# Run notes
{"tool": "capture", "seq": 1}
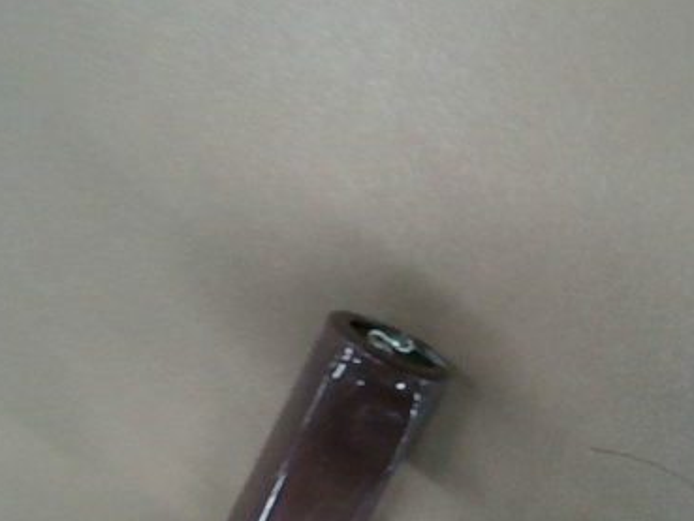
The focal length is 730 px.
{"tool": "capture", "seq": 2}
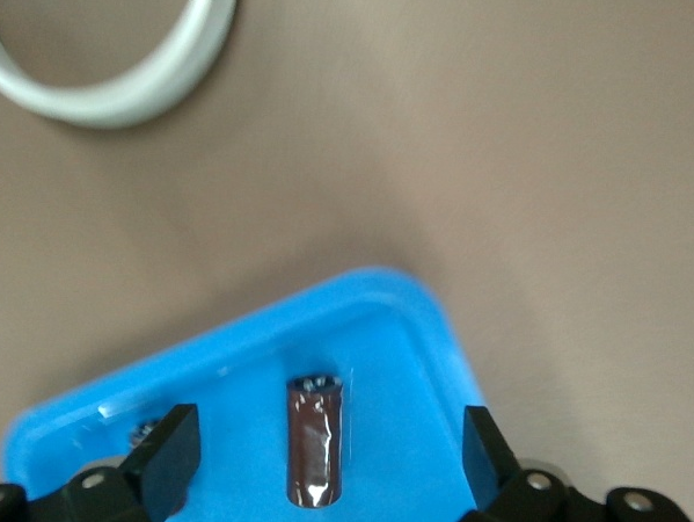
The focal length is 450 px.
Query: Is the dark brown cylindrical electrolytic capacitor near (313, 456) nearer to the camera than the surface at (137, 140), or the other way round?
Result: The dark brown cylindrical electrolytic capacitor near (313, 456).
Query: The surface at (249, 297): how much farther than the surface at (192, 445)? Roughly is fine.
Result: 102 mm.
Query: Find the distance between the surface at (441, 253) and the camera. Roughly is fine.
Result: 229 mm.
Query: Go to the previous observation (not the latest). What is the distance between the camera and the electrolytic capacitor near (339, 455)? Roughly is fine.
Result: 153 mm.
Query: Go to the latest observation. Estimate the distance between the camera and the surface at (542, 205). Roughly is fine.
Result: 218 mm.
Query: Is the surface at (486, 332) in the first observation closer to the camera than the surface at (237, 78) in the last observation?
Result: Yes.
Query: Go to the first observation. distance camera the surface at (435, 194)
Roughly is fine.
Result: 173 mm.
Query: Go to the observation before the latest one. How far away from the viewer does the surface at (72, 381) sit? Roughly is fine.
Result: 192 mm.
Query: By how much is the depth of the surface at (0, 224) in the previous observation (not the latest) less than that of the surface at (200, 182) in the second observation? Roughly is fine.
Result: 58 mm.
